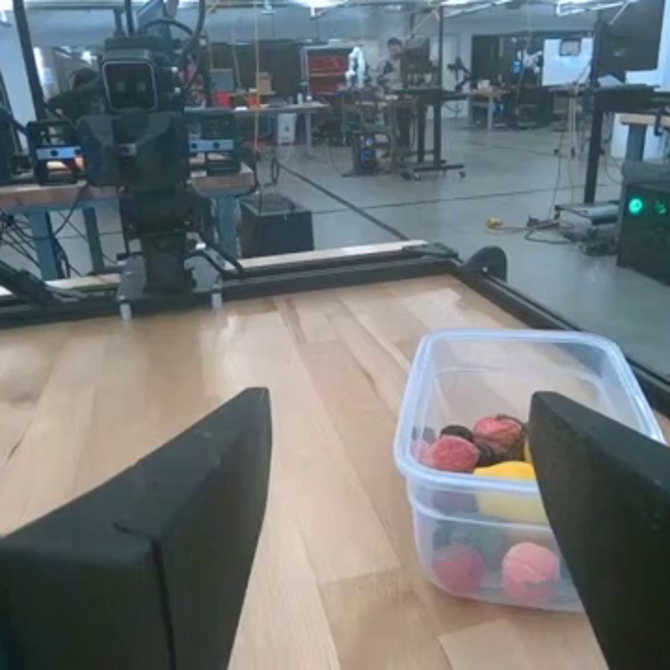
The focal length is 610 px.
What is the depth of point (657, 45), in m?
3.186
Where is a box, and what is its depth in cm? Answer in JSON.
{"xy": [479, 369], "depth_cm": 41.3}
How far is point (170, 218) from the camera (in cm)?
69.5
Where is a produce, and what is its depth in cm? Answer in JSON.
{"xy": [529, 561], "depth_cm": 28.3}
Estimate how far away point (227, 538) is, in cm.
8.3
